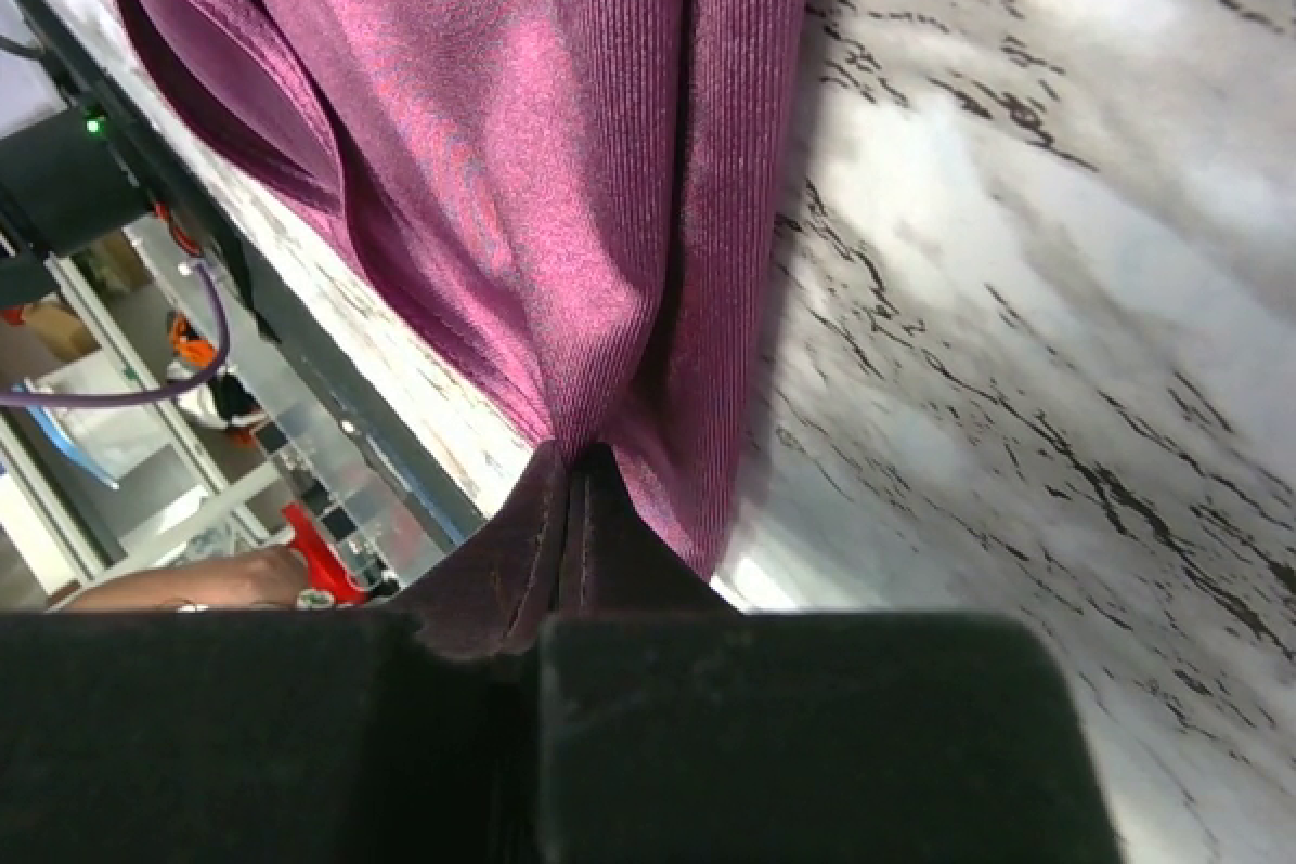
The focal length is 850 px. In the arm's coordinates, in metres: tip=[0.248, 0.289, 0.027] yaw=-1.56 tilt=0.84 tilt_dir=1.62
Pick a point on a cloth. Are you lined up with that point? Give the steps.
Cloth: pixel (499, 46)
Where the gripper would land, going straight down: (626, 423)
Gap right in the image ≈ -0.020 m
Gap up in the image ≈ 0.068 m
Image right, in the arm's axes = (cos(yaw), sin(yaw)) = (cos(-1.56), sin(-1.56)) = (0.011, -1.000)
Image up, in the arm's axes = (-sin(yaw), cos(yaw)) = (1.000, 0.011)
Move = gap right * image right + gap up * image up = -0.020 * (0.011, -1.000) + 0.068 * (1.000, 0.011) = (0.068, 0.021) m
Goal = tip + move = (0.248, 0.289) + (0.068, 0.021) = (0.316, 0.310) m
Distance to move = sqrt(0.068^2 + 0.021^2) = 0.071 m
Lined up (within 0.02 m)? 0.071 >= 0.02, so no
